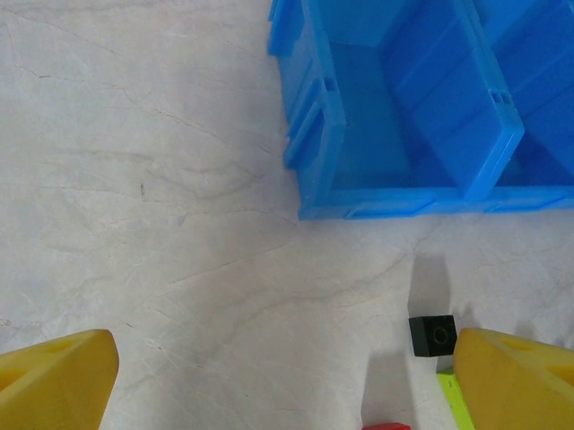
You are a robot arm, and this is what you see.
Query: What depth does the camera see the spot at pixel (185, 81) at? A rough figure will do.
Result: 34 cm
